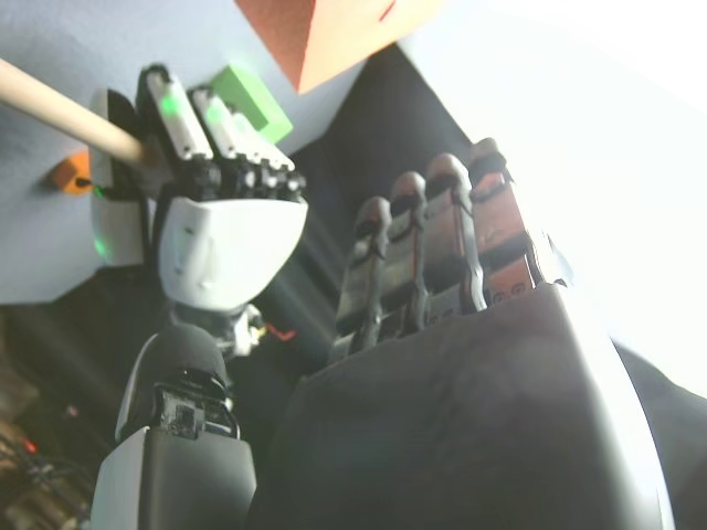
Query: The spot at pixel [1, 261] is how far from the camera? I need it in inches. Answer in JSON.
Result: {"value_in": 14.9}
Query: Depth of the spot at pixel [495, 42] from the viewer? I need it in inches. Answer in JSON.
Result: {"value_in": 21.5}
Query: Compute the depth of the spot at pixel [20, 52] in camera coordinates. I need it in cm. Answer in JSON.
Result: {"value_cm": 18.8}
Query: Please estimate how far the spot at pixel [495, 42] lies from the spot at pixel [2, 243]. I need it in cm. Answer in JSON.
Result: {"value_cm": 66.7}
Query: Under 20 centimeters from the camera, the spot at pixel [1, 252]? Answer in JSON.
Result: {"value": false}
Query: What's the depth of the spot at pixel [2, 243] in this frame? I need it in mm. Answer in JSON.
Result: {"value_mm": 350}
